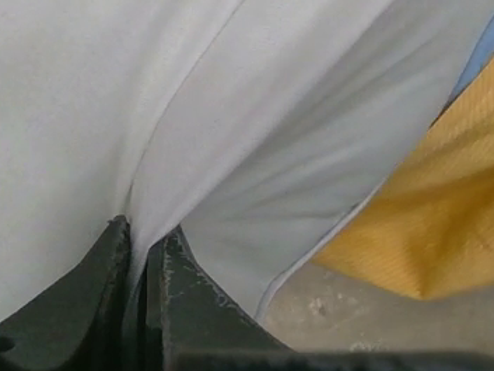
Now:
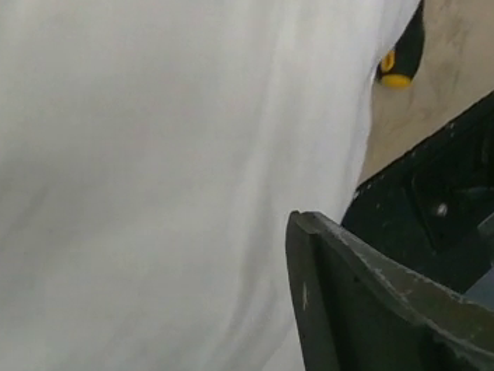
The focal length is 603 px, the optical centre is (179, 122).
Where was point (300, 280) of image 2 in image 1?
on the gripper
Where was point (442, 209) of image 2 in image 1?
out of view
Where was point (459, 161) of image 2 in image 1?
out of view
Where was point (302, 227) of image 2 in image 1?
on the gripper
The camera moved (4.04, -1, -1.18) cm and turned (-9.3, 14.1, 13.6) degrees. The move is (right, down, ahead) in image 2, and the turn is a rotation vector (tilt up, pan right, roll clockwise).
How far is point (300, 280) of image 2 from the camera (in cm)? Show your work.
In image 1: it moves with the camera, so can't triangulate
Depth by eye ≈ 13.9 cm
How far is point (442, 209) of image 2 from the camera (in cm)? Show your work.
In image 1: out of view, so can't triangulate
Depth by eye ≈ 46.2 cm
